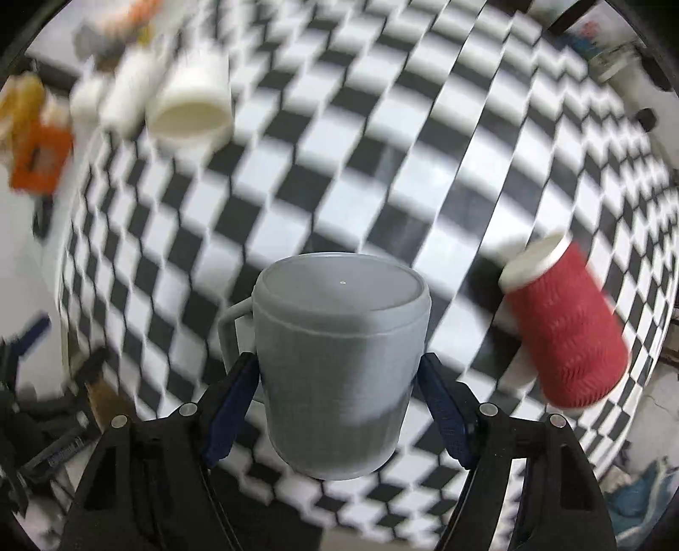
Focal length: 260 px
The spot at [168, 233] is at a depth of 228 mm.
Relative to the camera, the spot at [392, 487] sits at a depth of 232 mm.
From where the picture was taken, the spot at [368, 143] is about 199 mm away.
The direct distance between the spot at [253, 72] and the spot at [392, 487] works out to 490 mm.
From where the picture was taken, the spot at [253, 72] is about 200 mm away.
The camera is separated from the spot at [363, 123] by 197 mm.
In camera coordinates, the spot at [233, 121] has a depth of 208 mm.
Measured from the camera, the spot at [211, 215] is 221 mm away.
